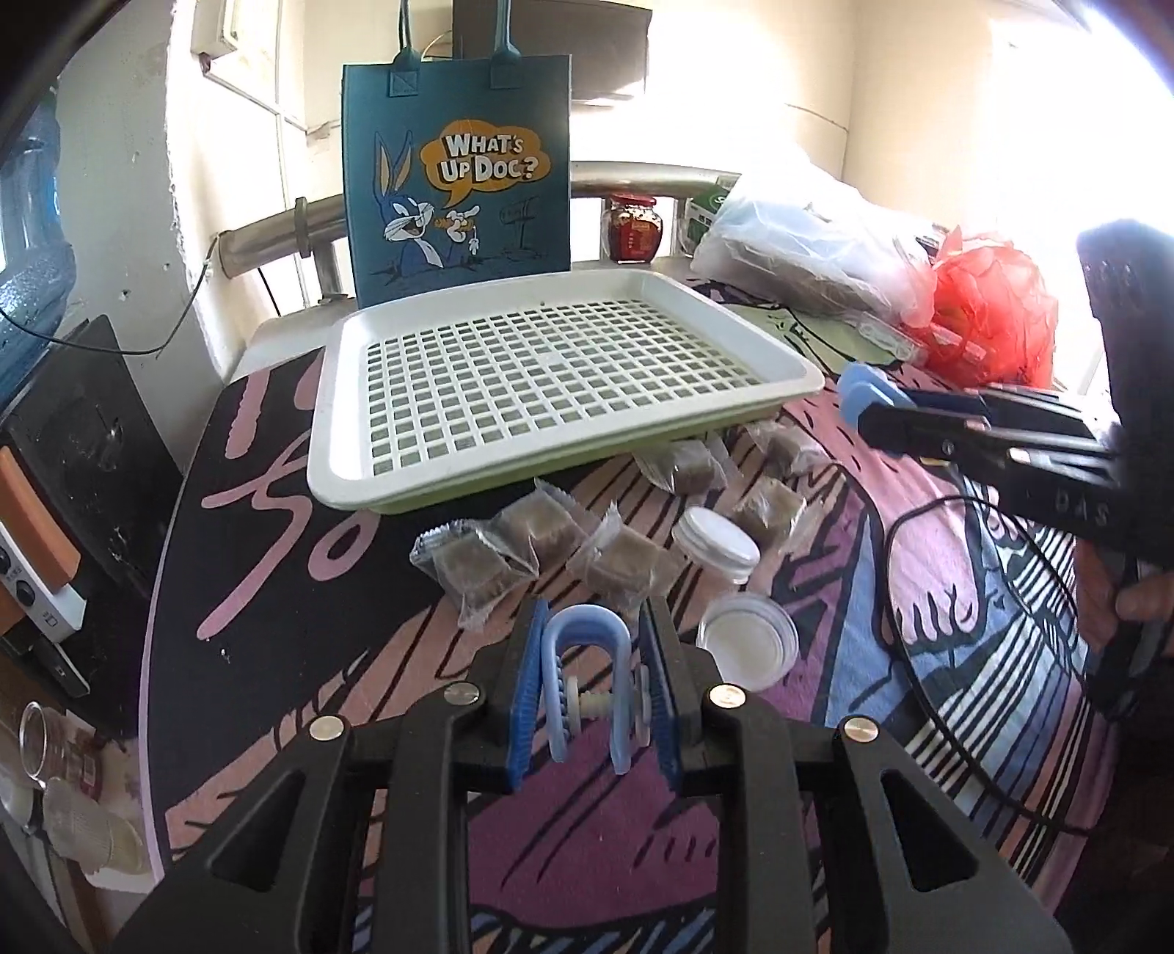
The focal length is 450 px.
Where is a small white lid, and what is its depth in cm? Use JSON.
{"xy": [711, 541], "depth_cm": 17.4}
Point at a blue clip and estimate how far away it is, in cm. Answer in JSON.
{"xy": [585, 624], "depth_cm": 10.9}
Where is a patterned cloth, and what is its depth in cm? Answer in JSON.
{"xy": [291, 610], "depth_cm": 16.8}
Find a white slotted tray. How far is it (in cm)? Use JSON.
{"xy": [450, 392], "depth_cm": 28.1}
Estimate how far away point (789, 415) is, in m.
0.294
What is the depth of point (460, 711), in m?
0.072
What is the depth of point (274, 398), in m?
0.296
